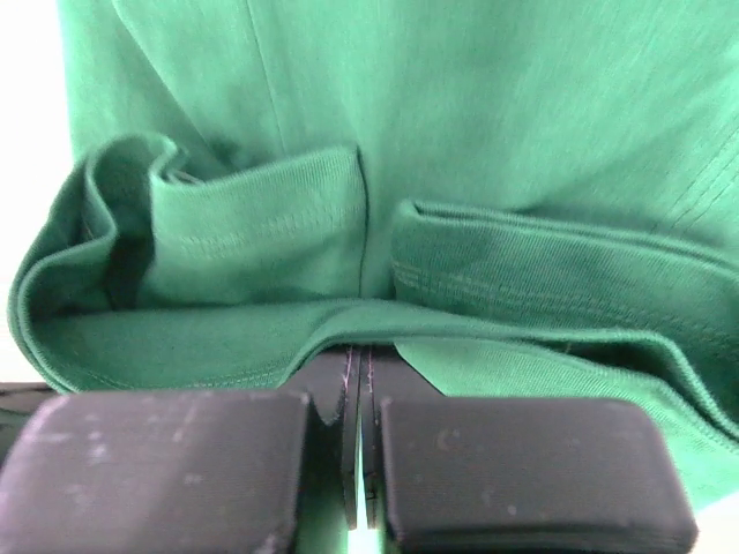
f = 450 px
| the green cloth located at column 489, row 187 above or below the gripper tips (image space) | above |
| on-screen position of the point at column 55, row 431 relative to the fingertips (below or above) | below |
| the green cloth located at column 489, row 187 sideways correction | right by 33 millimetres |
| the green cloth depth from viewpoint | 115 millimetres |
